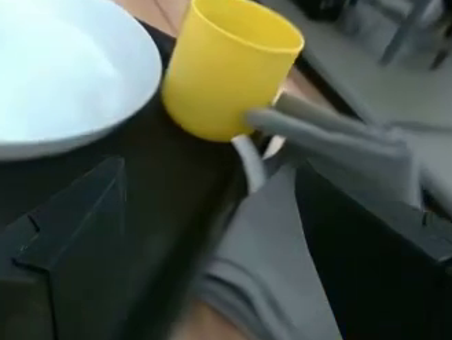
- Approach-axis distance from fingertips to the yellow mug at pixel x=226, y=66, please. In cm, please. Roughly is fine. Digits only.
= 19
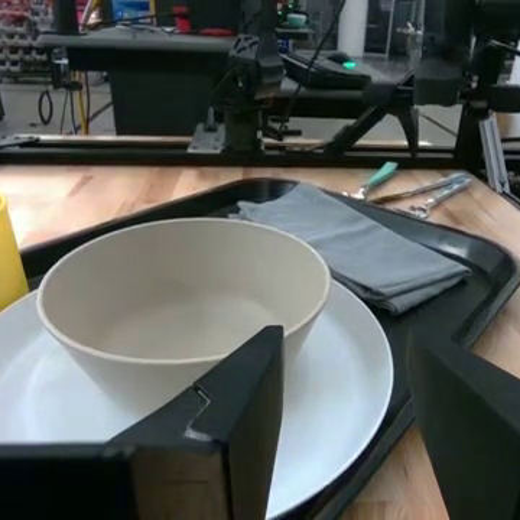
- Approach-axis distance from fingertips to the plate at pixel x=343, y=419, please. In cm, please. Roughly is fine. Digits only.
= 13
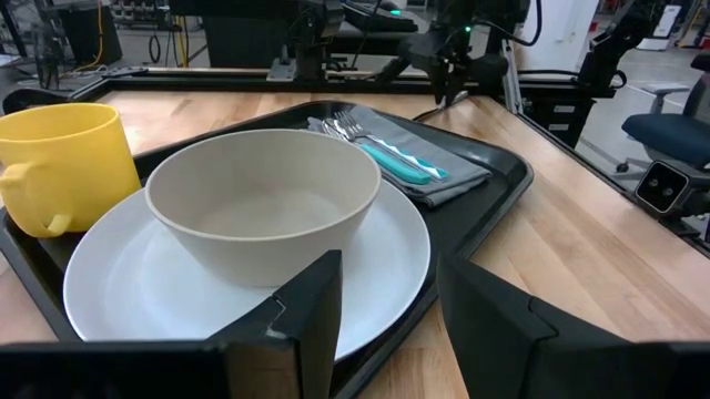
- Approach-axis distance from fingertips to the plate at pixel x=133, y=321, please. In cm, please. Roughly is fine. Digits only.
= 9
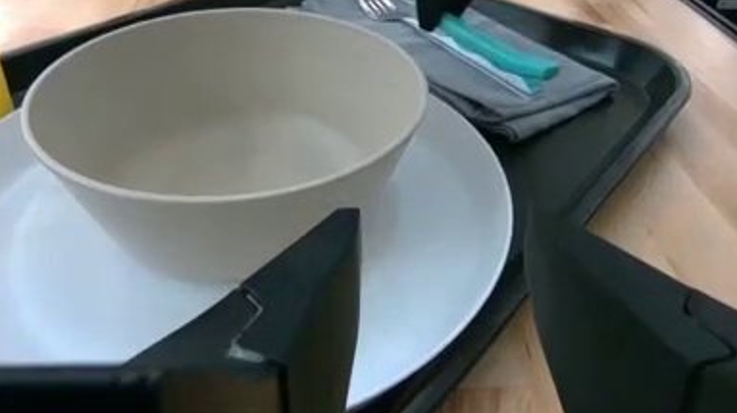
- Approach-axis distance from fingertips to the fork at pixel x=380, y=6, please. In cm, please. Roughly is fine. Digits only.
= 42
